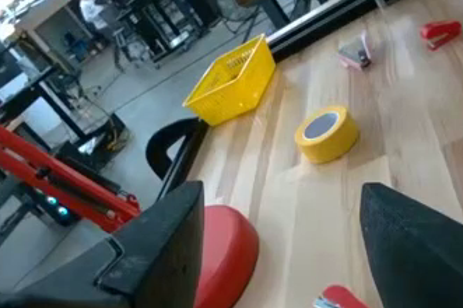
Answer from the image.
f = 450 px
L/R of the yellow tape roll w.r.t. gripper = Right.
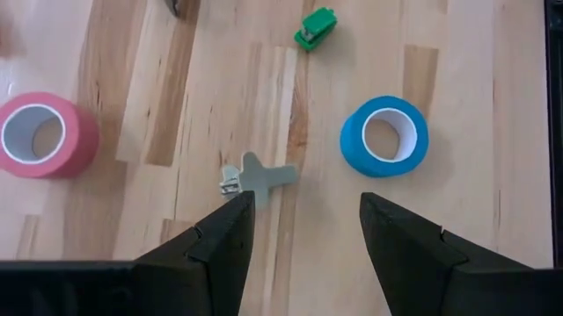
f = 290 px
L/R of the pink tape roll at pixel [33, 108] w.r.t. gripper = Left.
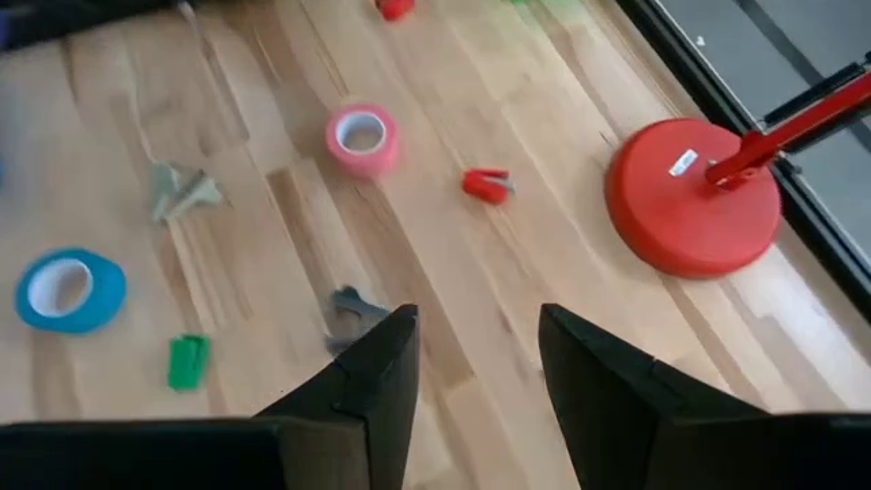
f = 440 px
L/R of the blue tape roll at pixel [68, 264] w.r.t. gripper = Left.
